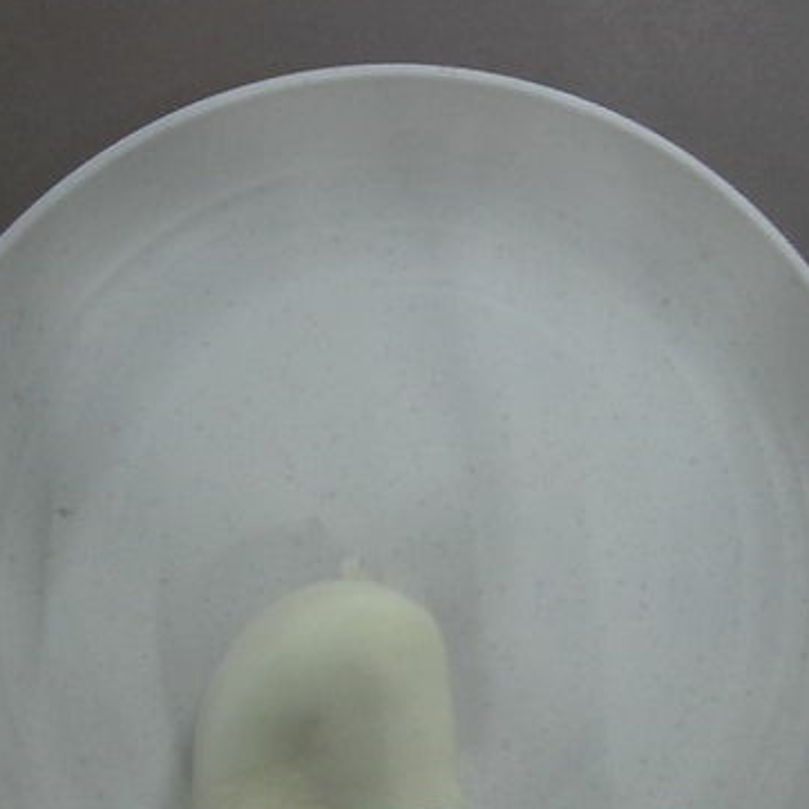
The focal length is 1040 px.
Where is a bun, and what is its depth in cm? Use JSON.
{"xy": [322, 714], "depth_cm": 20.6}
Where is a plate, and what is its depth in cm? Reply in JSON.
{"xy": [434, 336], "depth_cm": 22.8}
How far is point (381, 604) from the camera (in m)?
0.213
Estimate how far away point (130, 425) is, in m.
0.218
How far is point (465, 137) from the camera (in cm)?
22.7
